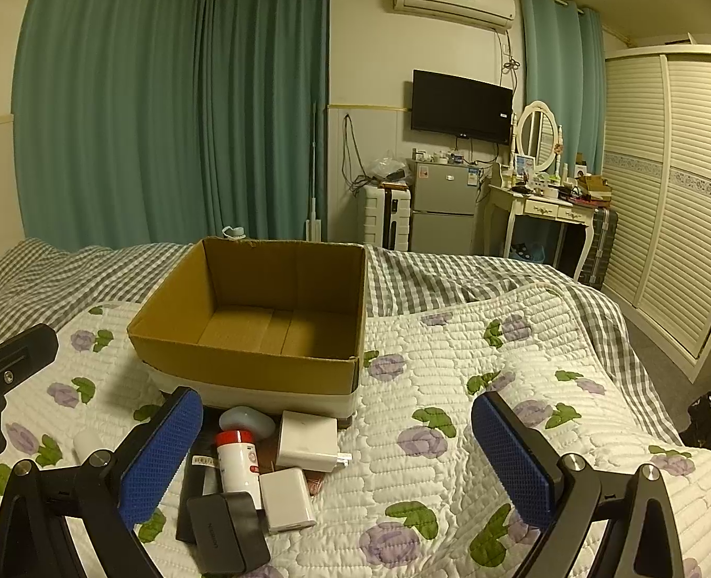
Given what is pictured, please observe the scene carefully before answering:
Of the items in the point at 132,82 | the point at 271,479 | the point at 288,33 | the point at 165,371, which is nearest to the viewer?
the point at 271,479

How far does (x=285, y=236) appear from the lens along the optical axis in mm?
2342

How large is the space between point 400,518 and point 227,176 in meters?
2.381

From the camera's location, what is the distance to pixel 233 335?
1.308 feet

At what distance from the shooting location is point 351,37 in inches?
68.12

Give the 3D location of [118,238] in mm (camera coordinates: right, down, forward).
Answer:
(-1104, -245, 1203)

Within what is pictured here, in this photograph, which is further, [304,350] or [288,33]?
[288,33]

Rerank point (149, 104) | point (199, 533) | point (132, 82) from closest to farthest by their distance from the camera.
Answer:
point (199, 533) < point (132, 82) < point (149, 104)

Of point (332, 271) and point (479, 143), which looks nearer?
point (332, 271)

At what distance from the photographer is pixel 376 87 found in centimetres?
188.2

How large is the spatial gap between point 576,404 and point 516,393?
6.5 centimetres

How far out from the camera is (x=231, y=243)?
390 mm

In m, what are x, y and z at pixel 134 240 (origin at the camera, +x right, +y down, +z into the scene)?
(-1.096, -0.250, 1.332)

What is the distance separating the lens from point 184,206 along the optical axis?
1.872m

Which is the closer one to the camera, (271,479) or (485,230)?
(271,479)

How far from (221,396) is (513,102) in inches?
98.49

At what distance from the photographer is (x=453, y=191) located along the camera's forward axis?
5.942 feet

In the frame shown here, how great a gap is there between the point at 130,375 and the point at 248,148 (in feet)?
7.011

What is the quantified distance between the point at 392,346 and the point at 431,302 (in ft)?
0.349

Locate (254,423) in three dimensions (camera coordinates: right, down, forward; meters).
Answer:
(-0.092, 0.123, 0.268)

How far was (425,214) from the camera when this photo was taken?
6.084ft

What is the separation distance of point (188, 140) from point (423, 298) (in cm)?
207.5

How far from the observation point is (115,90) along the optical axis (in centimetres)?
96.7
